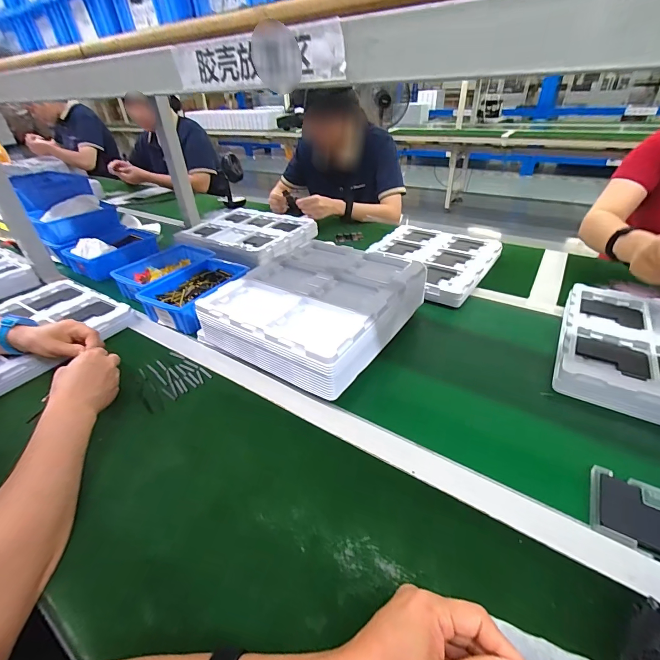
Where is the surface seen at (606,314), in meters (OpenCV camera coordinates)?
(0.480, -0.027, 0.600)

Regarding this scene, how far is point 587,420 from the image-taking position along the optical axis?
1.587 ft

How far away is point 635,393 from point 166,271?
864mm

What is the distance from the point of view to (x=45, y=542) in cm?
33.1

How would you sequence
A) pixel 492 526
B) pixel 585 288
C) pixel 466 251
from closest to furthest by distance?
pixel 492 526, pixel 585 288, pixel 466 251

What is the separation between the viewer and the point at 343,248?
71.3 cm

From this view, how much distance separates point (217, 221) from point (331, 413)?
2.541ft

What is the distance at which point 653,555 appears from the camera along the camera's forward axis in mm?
339

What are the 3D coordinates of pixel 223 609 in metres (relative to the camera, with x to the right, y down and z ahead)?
(-0.095, 0.251, 0.311)

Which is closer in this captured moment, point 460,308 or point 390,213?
point 460,308

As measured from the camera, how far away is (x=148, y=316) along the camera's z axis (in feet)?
2.224

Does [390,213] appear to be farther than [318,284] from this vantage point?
Yes

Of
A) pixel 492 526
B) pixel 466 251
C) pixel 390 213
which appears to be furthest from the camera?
pixel 390 213

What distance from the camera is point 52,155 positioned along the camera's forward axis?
1.515 meters

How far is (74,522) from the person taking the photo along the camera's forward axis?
360 mm

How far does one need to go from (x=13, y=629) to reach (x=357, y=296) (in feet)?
1.671

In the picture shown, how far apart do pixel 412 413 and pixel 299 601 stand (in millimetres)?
339

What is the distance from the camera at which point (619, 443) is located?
0.457 m

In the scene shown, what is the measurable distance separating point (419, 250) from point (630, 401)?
0.533m

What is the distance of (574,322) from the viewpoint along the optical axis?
57.4 cm

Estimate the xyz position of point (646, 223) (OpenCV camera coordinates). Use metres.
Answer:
(0.780, -0.262, 0.853)

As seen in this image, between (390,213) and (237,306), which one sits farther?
(390,213)

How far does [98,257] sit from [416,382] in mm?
754
